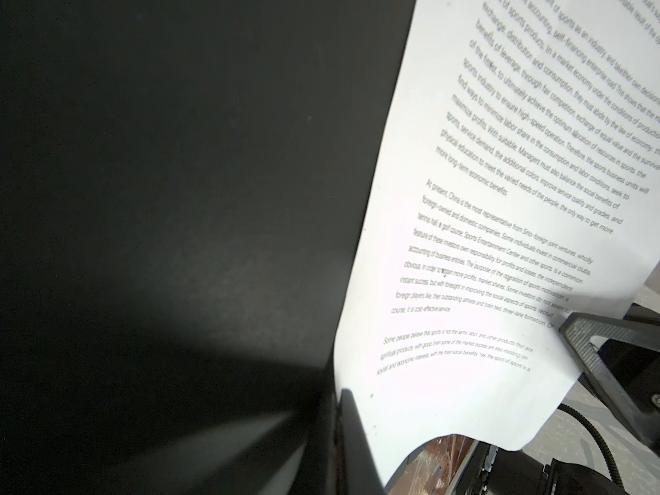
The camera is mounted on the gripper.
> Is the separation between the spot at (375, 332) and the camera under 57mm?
nope
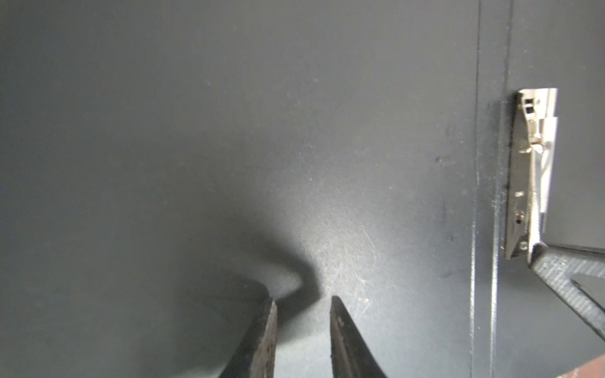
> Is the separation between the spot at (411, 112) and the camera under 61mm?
nope
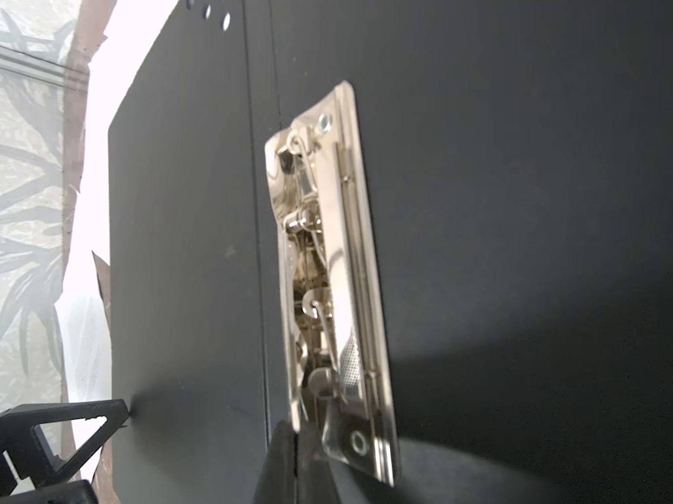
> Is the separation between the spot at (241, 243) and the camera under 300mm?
yep
